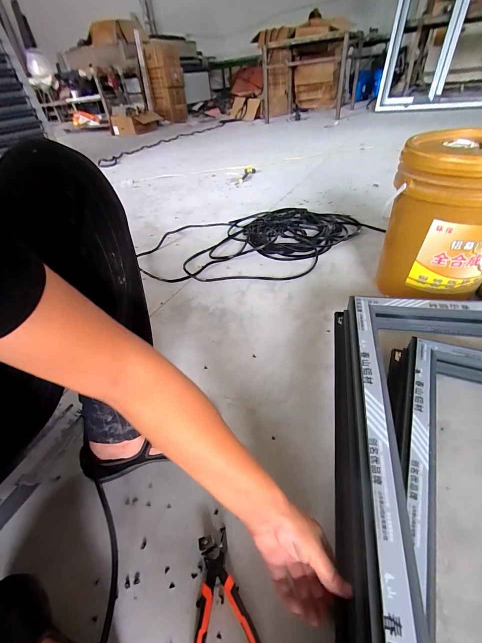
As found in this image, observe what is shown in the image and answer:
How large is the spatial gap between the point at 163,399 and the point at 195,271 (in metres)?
0.851

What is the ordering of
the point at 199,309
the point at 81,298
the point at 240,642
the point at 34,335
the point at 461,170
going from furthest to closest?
the point at 199,309 → the point at 461,170 → the point at 240,642 → the point at 81,298 → the point at 34,335

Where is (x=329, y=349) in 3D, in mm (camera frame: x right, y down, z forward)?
(227, 73, 713)

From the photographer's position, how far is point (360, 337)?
51.4 cm

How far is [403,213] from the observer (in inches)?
28.53

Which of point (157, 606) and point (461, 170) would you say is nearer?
point (157, 606)

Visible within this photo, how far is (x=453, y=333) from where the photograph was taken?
0.603m

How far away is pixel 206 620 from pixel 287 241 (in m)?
1.121

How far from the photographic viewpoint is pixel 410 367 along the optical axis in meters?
0.558

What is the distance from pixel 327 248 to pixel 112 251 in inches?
36.58

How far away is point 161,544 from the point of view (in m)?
0.413

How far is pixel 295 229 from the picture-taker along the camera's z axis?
1265 millimetres

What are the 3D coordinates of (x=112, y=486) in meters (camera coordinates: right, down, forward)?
(-0.235, 0.303, 0.487)

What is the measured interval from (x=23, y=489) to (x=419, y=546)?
0.647 m

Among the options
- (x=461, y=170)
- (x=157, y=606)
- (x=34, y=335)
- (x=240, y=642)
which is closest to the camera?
(x=34, y=335)

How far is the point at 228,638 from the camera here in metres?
0.324

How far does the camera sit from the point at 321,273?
3.231ft

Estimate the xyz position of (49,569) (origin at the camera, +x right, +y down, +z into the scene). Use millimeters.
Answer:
(-303, 393, 408)

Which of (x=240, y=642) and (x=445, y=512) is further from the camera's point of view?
(x=445, y=512)

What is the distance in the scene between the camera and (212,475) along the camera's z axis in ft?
0.955

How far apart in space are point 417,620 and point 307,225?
1237mm

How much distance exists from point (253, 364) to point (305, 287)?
366mm

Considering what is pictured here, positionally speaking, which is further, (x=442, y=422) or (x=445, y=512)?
(x=442, y=422)
